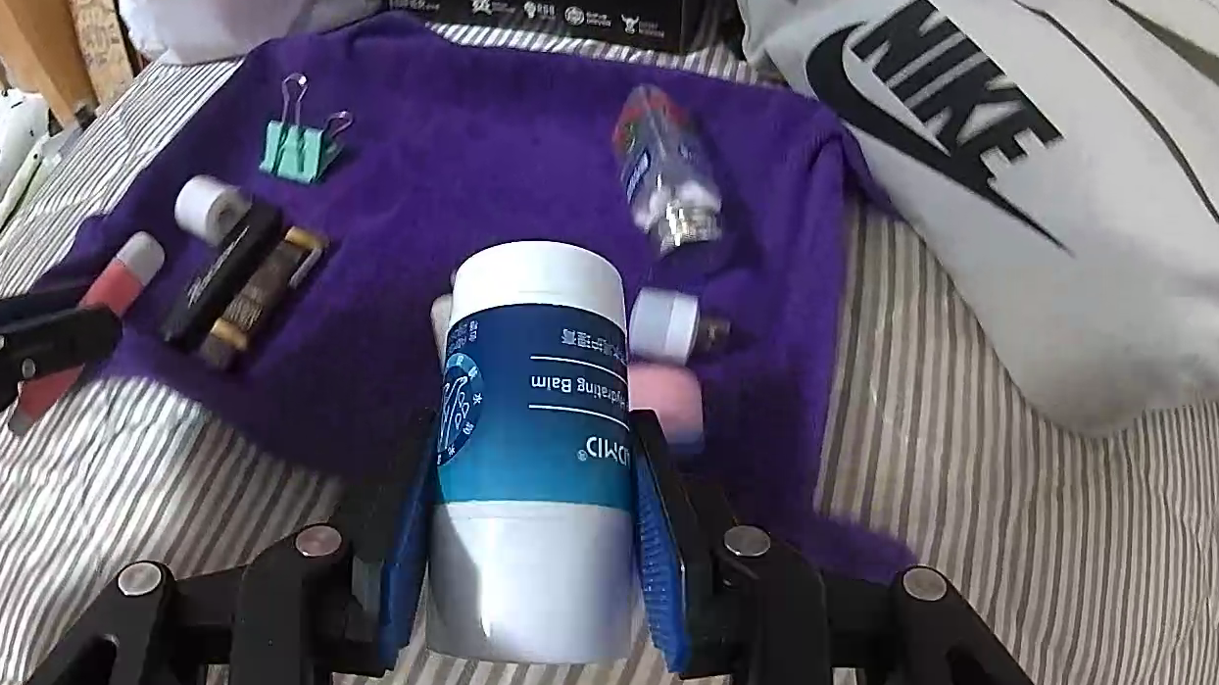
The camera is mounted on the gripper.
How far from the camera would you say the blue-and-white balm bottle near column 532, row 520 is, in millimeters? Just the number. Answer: 86
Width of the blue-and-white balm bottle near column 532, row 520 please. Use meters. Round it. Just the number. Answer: 0.03
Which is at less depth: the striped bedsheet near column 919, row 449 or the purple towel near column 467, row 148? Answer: striped bedsheet
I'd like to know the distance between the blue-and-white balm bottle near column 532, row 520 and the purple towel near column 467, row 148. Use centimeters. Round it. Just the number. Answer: 23
